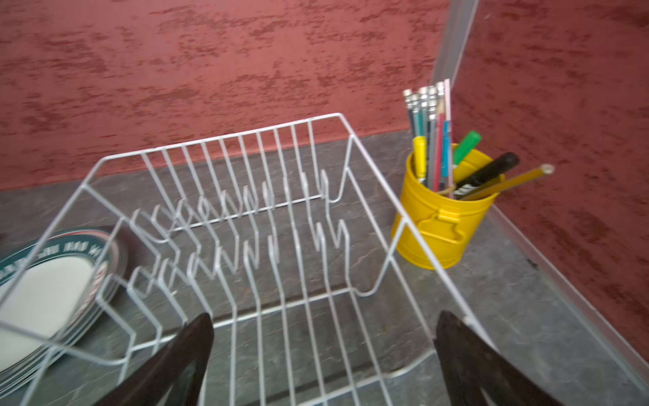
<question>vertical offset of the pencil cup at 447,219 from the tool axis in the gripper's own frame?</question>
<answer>2.7 centimeters down</answer>
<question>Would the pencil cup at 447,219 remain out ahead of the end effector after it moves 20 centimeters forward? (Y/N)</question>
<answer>N</answer>
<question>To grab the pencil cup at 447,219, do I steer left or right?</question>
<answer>right</answer>
